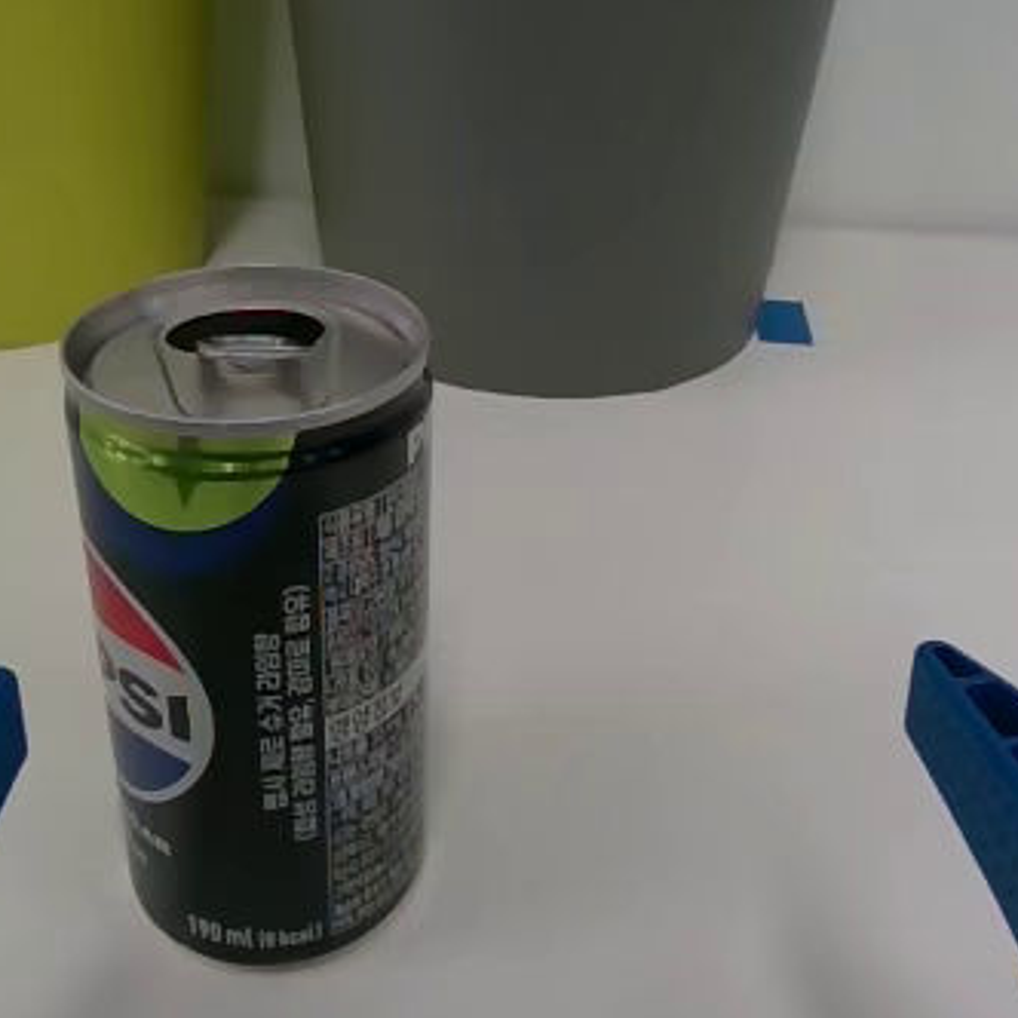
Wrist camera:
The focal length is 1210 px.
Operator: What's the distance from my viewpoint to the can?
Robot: 16.1 cm
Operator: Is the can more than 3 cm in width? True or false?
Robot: true
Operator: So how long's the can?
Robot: 11.1 cm
